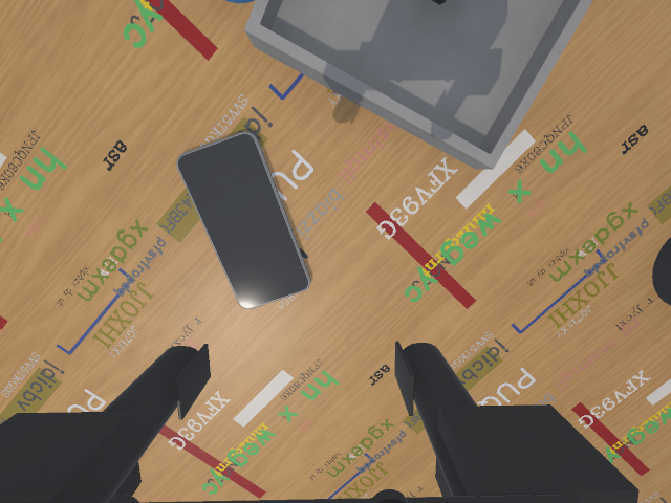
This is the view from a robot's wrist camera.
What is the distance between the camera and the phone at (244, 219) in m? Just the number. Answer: 0.264
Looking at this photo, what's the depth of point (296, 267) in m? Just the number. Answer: 0.275
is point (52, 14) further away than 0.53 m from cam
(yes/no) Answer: No
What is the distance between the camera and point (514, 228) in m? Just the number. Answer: 0.282
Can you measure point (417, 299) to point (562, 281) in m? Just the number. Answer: 0.138
